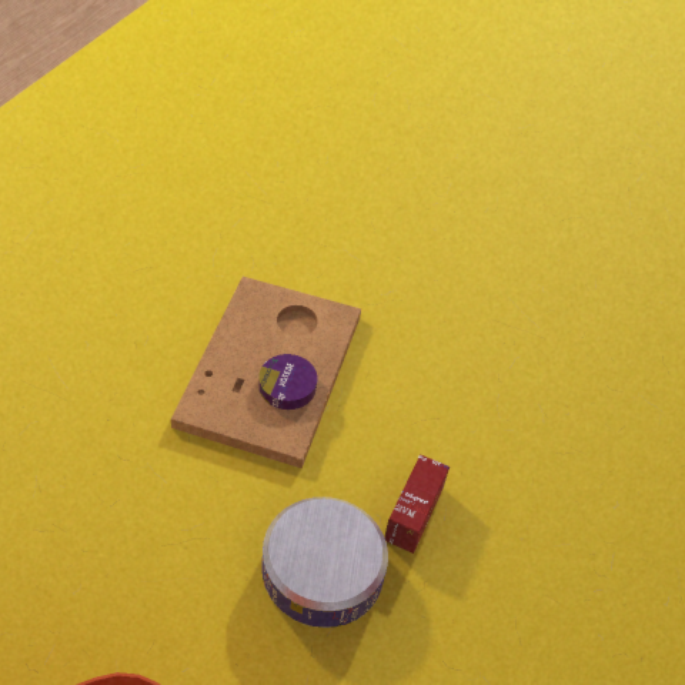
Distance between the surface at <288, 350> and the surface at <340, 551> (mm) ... 195
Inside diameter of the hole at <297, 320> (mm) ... 34
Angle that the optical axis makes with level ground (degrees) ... 51
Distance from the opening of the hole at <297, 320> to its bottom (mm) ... 8
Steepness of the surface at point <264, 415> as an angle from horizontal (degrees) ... 0
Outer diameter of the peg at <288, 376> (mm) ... 46
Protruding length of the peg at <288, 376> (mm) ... 12
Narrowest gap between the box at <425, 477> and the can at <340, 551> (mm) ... 9
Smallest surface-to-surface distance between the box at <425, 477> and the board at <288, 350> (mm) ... 78
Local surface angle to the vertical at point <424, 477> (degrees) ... 90
